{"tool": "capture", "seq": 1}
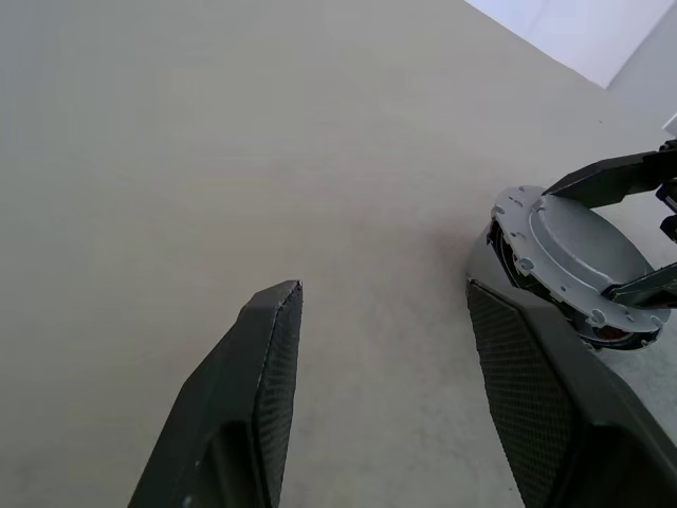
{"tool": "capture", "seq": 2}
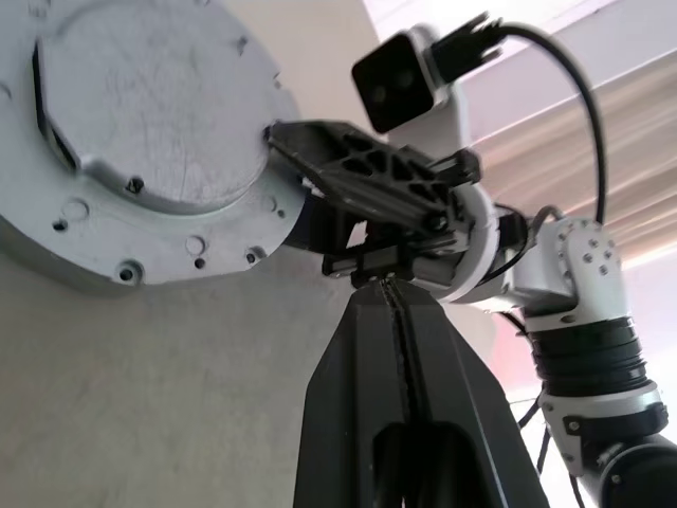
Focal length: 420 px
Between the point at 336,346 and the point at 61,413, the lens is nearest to the point at 336,346.
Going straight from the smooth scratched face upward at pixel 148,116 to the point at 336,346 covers 3.0 in.
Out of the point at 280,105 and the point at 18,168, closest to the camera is the point at 18,168.
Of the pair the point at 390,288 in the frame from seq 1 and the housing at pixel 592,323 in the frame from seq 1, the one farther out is the point at 390,288 in the frame from seq 1.
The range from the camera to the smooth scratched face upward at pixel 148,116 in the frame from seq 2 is 4.1 in.
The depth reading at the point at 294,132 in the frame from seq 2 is 5.0 in.
